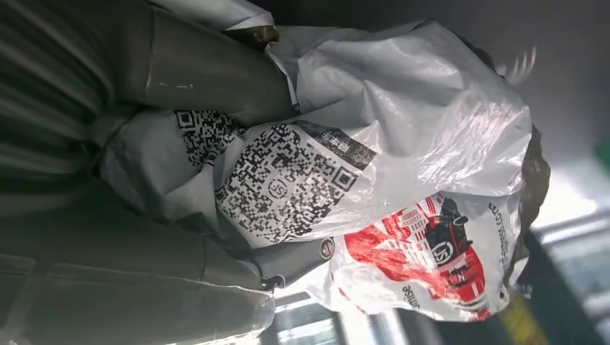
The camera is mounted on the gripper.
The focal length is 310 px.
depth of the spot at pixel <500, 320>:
26.2 cm
